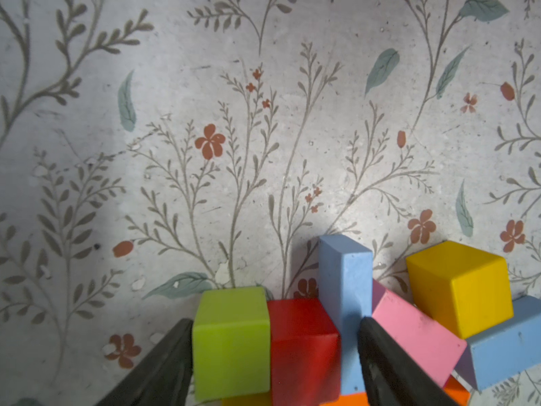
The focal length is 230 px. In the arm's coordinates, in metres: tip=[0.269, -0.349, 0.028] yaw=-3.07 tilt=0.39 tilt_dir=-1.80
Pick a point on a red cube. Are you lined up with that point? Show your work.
Red cube: at (302, 344)
Spot straight below the gripper: (282, 329)
Error right in the image ≈ 0.007 m
Error up in the image ≈ -0.001 m
Image right, in the arm's axes = (cos(yaw), sin(yaw)) = (cos(-3.07), sin(-3.07)) = (-0.997, -0.072)
Image up, in the arm's axes = (-sin(yaw), cos(yaw)) = (0.072, -0.997)
Move = error right · image right + error up · image up = 0.007 · (-0.997, -0.072) + (-0.001) · (0.072, -0.997) = (-0.007, 0.000) m
Goal = tip + move = (0.269, -0.349) + (-0.007, 0.000) = (0.262, -0.349) m
Distance to move = √((-0.007)² + 0.000²) = 0.007 m
Lined up (within 0.02 m)? 0.007 < 0.02, so yes
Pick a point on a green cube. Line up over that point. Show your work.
Green cube: at (231, 340)
Spot straight below the gripper: (282, 329)
Error right in the image ≈ -0.020 m
Error up in the image ≈ 0.004 m
Image right, in the arm's axes = (cos(yaw), sin(yaw)) = (cos(-3.07), sin(-3.07)) = (-0.997, -0.072)
Image up, in the arm's axes = (-sin(yaw), cos(yaw)) = (0.072, -0.997)
Move = error right · image right + error up · image up = -0.020 · (-0.997, -0.072) + 0.004 · (0.072, -0.997) = (0.020, -0.003) m
Goal = tip + move = (0.269, -0.349) + (0.020, -0.003) = (0.289, -0.352) m
Distance to move = √(0.020² + (-0.003)²) = 0.02022 m
Already lined up (within 0.02 m)? 0.02022 ≥ 0.02, so no
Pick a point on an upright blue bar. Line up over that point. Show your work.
Upright blue bar: at (345, 274)
Spot straight below the gripper: (282, 329)
Error right in the image ≈ 0.026 m
Error up in the image ≈ 0.023 m
Image right, in the arm's axes = (cos(yaw), sin(yaw)) = (cos(-3.07), sin(-3.07)) = (-0.997, -0.072)
Image up, in the arm's axes = (-sin(yaw), cos(yaw)) = (0.072, -0.997)
Move = error right · image right + error up · image up = 0.026 · (-0.997, -0.072) + 0.023 · (0.072, -0.997) = (-0.024, -0.025) m
Goal = tip + move = (0.269, -0.349) + (-0.024, -0.025) = (0.245, -0.374) m
Distance to move = √((-0.024)² + (-0.025)²) = 0.035 m
Already lined up (within 0.02 m)? 0.035 ≥ 0.02, so no
